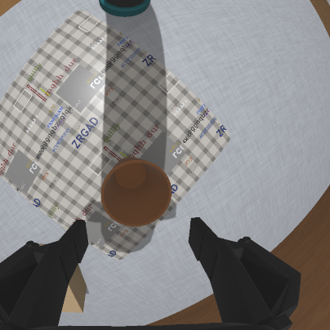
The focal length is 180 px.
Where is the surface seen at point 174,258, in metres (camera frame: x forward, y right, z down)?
(0.341, 0.025, 0.196)

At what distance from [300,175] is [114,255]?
0.507m

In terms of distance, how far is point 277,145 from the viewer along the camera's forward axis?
0.353 metres

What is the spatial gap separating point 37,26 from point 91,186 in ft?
1.008

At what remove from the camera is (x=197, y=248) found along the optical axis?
0.103m

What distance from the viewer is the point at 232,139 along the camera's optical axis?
1.041ft

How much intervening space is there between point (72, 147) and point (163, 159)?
0.482 feet

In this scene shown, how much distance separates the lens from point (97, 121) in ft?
0.821

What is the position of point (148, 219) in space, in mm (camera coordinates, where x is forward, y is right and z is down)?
(201, -18, 64)

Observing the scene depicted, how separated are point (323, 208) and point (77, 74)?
86.5 centimetres

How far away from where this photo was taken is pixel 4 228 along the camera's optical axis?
0.234 meters

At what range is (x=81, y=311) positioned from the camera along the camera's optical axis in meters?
0.230

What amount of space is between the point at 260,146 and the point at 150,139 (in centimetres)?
23.1

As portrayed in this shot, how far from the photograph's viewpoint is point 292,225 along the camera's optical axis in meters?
0.440

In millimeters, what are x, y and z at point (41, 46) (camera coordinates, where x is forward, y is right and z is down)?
(196, -192, -203)

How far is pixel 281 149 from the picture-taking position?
360 mm

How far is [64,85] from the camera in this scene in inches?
8.84

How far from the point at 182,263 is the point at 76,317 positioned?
1.143 ft
